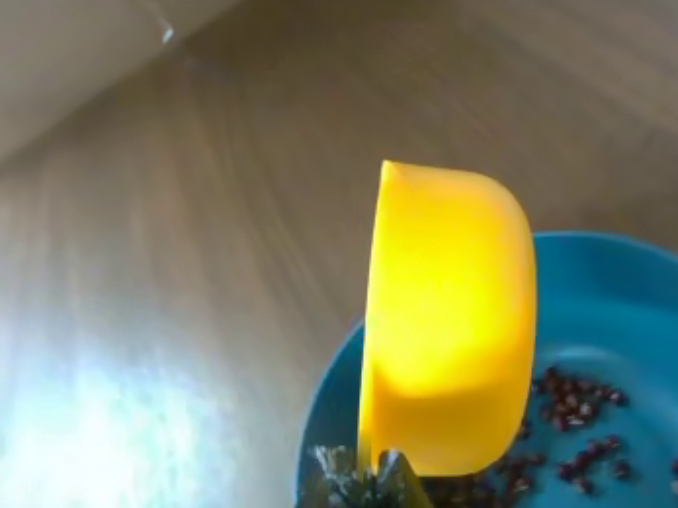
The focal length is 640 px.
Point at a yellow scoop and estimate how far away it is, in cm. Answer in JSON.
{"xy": [450, 292], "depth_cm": 11.1}
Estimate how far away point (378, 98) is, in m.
0.569
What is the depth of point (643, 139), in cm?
40.6
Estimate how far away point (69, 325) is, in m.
0.551
